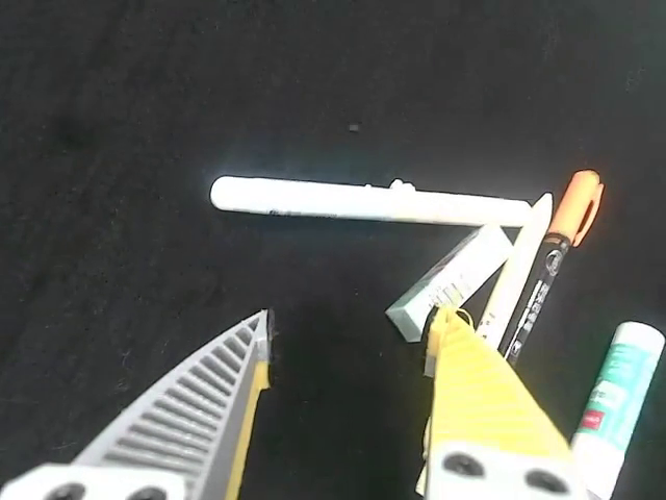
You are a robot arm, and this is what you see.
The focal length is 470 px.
> Would cropping away the left half of the photo leave the green-and-white glue stick near [599, 443] in it?
Yes.
> If air were blown at the small white box near [459, 275] from the outside inward toward the photo's middle, which way would the small white box near [459, 275] be pushed, left or right?
Left.
> If someone viewed this photo upside down, would the orange marker near [579, 205] look lower than the green-and-white glue stick near [599, 443] to them?
Yes.
